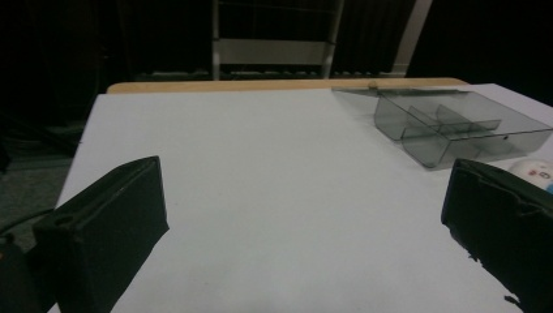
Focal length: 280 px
1. i need the depth for the surface at (69, 155)
Report lengths in meters. Just the number.
1.21
2. i need the depth for the surface at (4, 171)
Report lengths in meters. Just the number.
1.10
3. i need the depth for the surface at (163, 73)
Report lengths in meters. Just the number.
1.66
4. i need the depth for the surface at (292, 22)
Report lengths in meters. Just the number.
1.69
5. i need the depth for the surface at (86, 82)
Report lengths in meters. Just the number.
1.23
6. i need the depth for the surface at (30, 129)
Report lengths in meters. Just the number.
1.08
7. Give an estimate of the distance between the surface at (86, 82) and the surface at (163, 73). Report lengths in meters. Just the number.
0.49
8. Could you estimate how far the surface at (348, 228) is from the camera in meters? Just the number.
0.24
